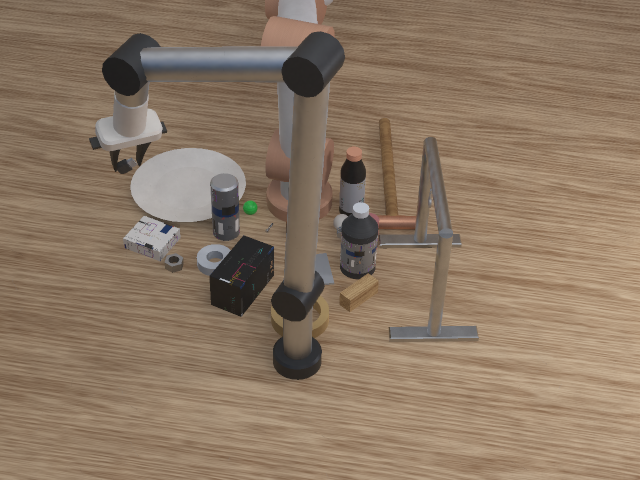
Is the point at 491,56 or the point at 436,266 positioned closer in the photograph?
the point at 436,266

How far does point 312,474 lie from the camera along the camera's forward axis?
1939 mm

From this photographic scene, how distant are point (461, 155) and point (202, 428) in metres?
0.89

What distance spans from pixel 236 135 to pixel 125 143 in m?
0.72

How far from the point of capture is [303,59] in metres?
1.63

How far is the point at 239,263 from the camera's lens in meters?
2.19

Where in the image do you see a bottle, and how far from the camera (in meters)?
[358, 243], 2.208 meters

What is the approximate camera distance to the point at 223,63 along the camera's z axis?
5.559 ft

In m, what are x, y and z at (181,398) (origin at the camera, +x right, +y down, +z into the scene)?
(-0.236, 0.270, 2.049)

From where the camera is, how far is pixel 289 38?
2104 millimetres

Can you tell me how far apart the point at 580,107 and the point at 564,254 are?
19.39 inches

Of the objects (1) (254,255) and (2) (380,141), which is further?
(2) (380,141)

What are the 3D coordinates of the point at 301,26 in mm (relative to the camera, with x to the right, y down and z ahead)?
(-33, -376, 2116)

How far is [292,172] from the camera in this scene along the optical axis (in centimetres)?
179.7

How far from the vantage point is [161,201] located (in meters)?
2.42

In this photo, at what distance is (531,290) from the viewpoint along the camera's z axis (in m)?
2.26

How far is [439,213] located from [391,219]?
1.133ft
